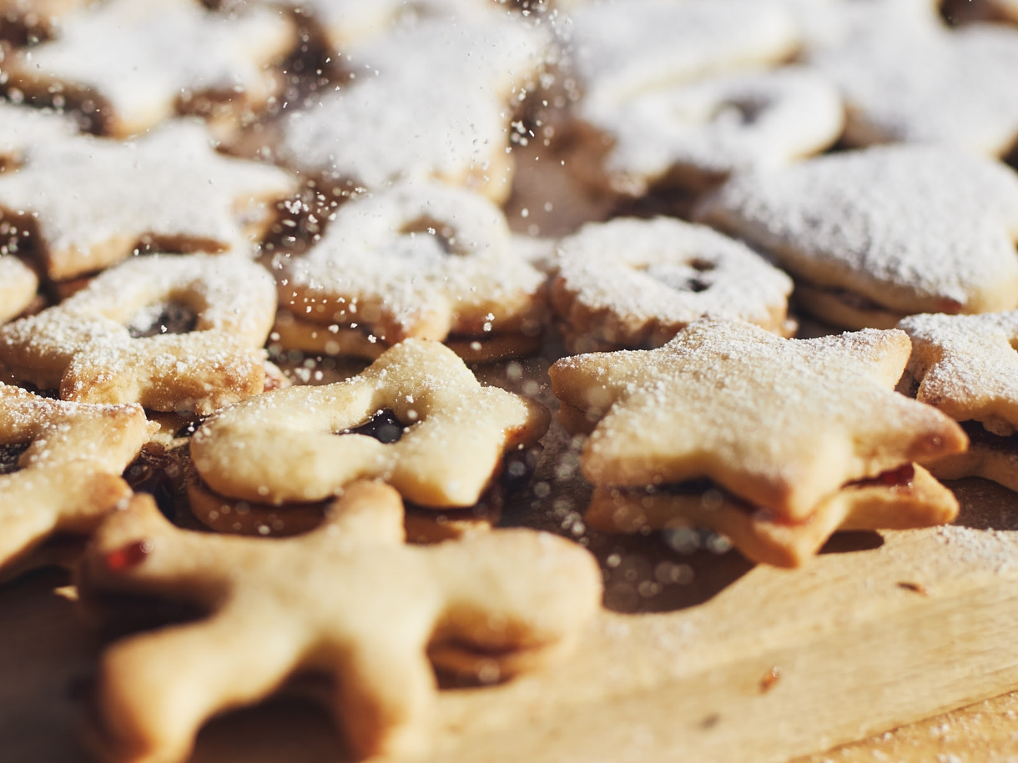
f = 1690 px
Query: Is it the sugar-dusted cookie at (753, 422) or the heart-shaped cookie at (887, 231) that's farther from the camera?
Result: the heart-shaped cookie
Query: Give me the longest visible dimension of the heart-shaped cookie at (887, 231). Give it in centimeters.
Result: 5.7cm
